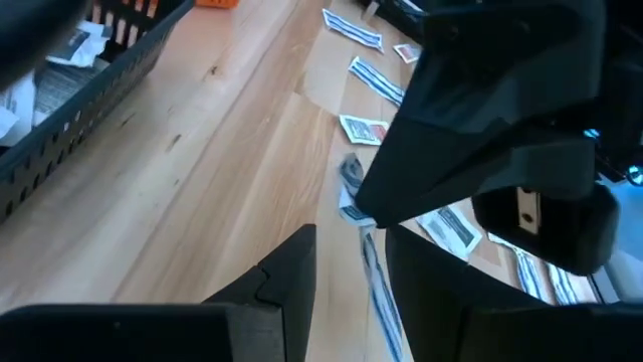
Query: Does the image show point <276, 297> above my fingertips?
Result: No.
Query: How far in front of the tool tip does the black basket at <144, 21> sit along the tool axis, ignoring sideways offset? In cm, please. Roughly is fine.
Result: 11 centimetres ahead.
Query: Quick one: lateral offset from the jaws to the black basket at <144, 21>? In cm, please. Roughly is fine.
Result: About 11 centimetres to the left, I think.
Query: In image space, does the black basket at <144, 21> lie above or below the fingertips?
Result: In the image, the black basket at <144, 21> is above the fingertips.
